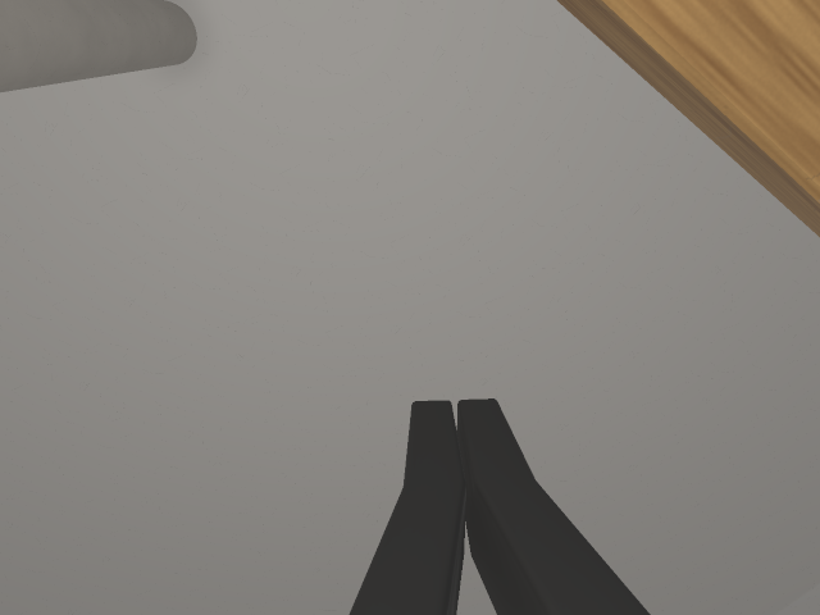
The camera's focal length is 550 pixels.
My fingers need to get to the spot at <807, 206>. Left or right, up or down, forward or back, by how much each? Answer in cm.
The arm brings its fingertips to the spot at <807, 206> by translating the gripper 9.8 cm to the right, 2.8 cm up and 5.6 cm forward.

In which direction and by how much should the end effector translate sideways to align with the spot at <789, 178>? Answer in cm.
The lateral shift required before the jaws line up with the spot at <789, 178> is 8.5 cm to the right.

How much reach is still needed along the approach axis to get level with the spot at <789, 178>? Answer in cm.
Looking down the gripper's axis, the fingertips are behind the spot at <789, 178> by 4.8 cm.

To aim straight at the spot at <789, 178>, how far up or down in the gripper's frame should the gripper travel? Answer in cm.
In gripper coordinates, the vertical delta from the gripper's pointing axis to the spot at <789, 178> is 3.7 cm up.

